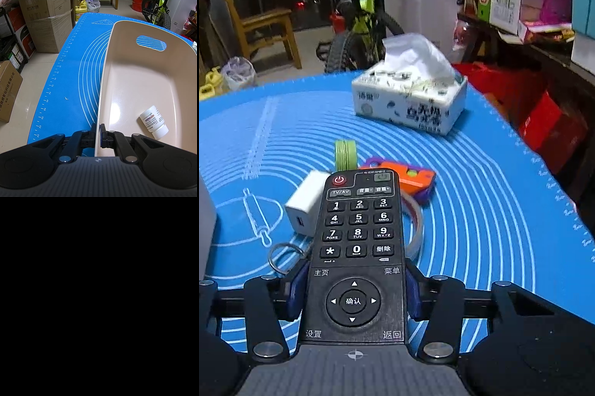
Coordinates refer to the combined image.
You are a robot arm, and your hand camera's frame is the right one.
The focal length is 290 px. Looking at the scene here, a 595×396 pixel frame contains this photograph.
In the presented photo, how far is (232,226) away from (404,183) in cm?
17.1

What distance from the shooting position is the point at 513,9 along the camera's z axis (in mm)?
719

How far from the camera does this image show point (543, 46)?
2.249 ft

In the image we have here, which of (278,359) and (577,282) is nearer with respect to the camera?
(278,359)

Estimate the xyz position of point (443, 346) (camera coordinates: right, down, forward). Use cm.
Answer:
(1.2, 3.4, 6.1)

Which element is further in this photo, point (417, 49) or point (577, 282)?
point (417, 49)

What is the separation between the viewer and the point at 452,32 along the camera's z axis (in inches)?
48.08

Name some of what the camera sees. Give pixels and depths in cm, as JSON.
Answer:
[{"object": "green tape roll", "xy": [346, 153], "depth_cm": 25.2}, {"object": "bicycle", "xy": [361, 25], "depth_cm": 83.0}, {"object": "white charger", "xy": [307, 207], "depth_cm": 22.1}, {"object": "tissue box", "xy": [411, 103], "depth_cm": 33.5}, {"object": "black TV remote", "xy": [357, 238], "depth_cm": 11.8}, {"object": "blue mat", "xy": [492, 199], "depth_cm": 27.6}]

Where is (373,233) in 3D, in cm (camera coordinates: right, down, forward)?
(-1.0, 1.5, 12.0)

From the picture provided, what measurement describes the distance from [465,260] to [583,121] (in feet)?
2.323

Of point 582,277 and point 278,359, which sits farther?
point 582,277

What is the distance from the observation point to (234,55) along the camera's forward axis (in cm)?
160.2

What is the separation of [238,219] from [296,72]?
179.4 centimetres

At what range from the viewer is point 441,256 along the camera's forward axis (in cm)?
23.0

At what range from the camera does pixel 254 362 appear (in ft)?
0.163

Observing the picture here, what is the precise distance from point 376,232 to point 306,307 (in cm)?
4.3

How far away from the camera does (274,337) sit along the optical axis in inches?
2.29

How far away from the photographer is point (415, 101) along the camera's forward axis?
33.1cm
